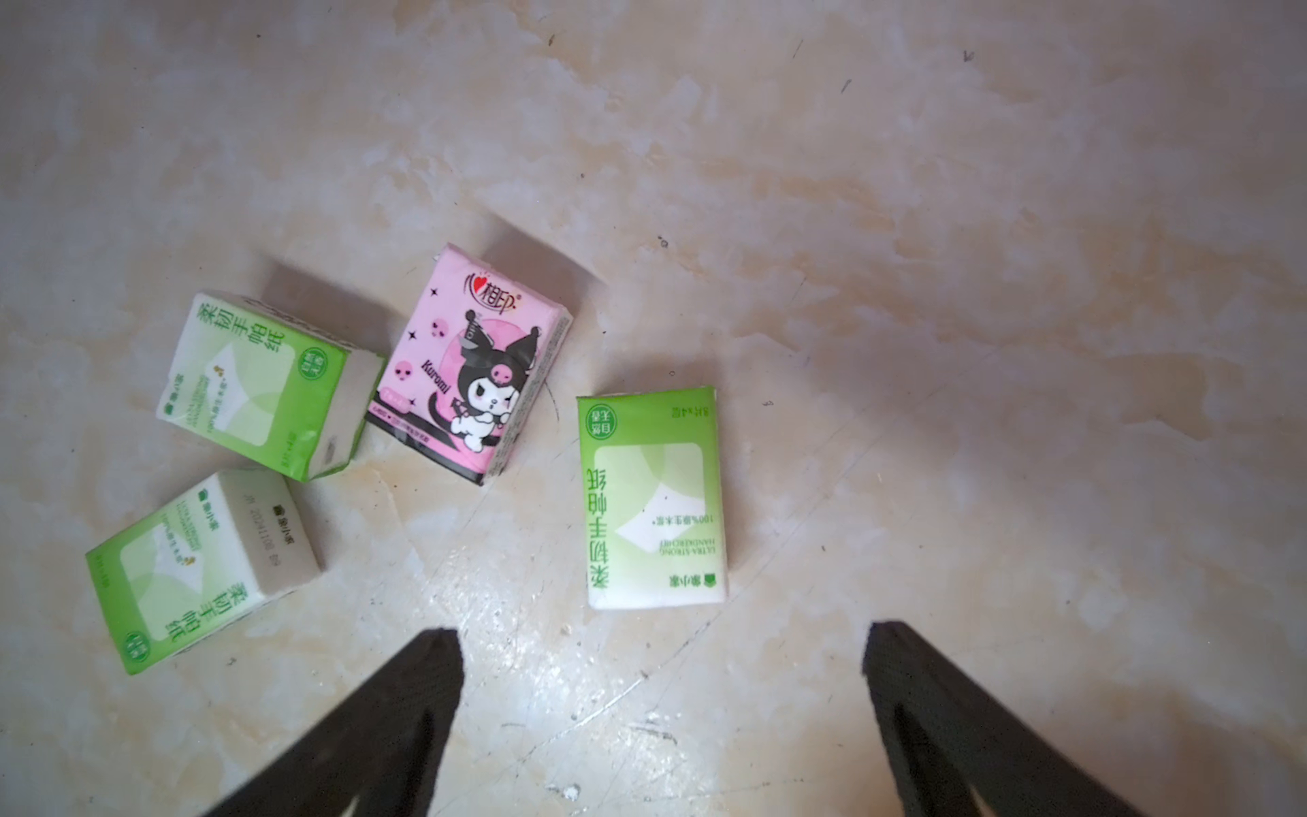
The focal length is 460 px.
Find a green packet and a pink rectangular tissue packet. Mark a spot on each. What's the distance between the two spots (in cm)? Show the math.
Green packet: pixel (655, 534), depth ≈ 16.3 cm
Pink rectangular tissue packet: pixel (470, 364), depth ≈ 17.3 cm
Difference across the image ≈ 9.0 cm
Depth difference = 17.3 − 16.3 = 1.0 cm
Distance = √(difference across the image² + depth difference²) = √(9.0² + 1.0²) = 9.1 cm
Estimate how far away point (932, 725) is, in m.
0.080
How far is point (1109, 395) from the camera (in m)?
0.173
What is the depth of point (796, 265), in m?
0.188
